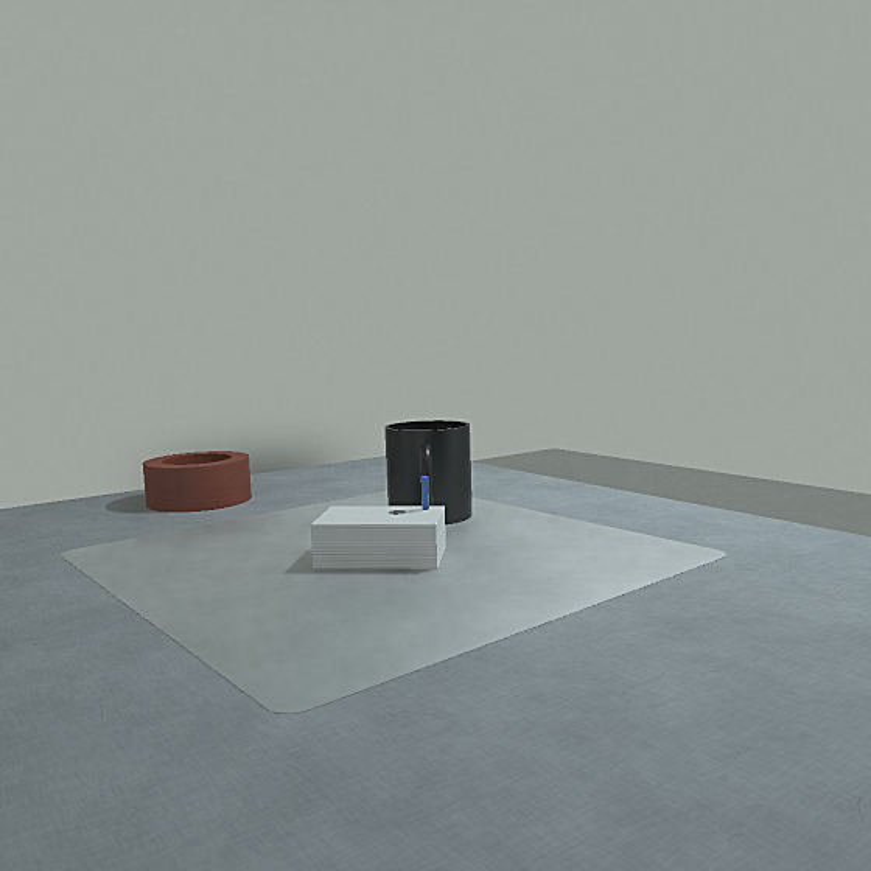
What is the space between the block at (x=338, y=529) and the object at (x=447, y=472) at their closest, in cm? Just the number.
3.7
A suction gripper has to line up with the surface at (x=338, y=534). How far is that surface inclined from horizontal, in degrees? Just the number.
90
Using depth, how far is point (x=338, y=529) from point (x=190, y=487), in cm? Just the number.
28.9
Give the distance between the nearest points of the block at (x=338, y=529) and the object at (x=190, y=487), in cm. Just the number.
22.1
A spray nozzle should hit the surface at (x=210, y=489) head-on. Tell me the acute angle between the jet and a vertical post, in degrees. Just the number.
90
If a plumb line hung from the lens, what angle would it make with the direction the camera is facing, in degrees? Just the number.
82
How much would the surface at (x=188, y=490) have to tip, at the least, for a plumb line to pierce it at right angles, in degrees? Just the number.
90
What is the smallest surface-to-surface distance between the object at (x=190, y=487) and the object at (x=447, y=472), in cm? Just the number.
18.5
